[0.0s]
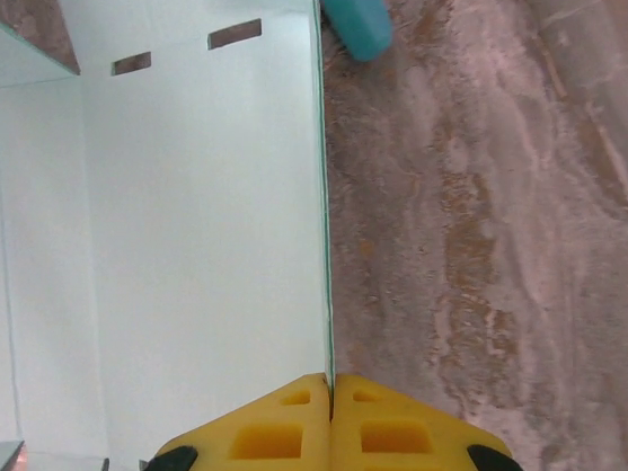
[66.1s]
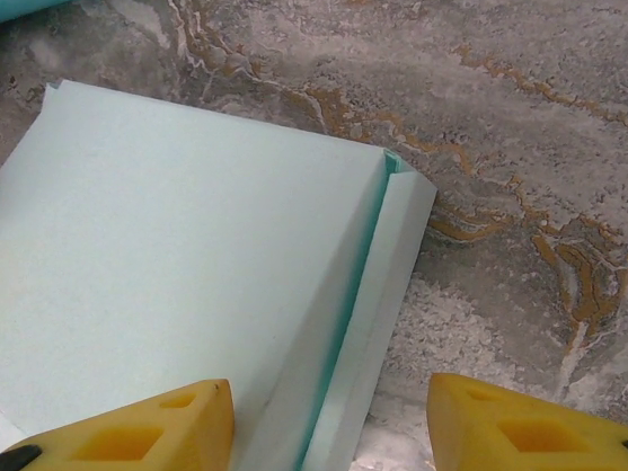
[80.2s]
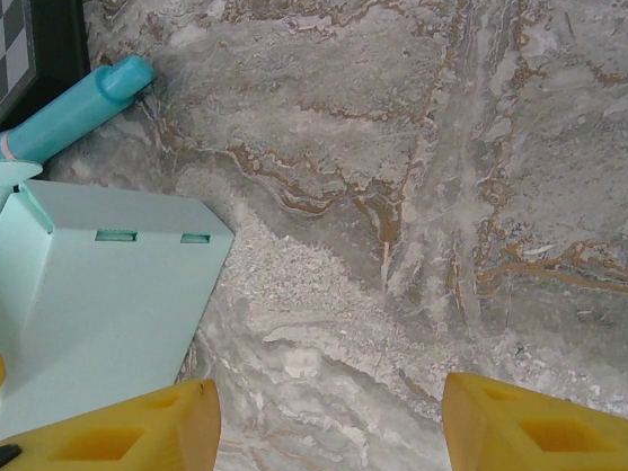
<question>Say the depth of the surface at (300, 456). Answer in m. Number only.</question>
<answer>0.221</answer>
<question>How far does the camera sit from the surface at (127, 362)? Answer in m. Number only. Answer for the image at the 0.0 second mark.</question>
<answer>0.164</answer>
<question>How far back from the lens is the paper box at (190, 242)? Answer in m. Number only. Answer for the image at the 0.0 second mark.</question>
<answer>0.157</answer>
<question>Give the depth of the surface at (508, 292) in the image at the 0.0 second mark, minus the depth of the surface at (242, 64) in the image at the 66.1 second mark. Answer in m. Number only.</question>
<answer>0.033</answer>
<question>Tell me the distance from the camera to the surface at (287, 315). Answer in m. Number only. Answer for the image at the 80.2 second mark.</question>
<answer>0.232</answer>
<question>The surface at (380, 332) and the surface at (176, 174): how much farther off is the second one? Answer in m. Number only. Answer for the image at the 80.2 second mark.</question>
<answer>0.098</answer>
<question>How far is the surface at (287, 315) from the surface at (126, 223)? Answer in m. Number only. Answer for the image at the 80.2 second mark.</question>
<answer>0.091</answer>
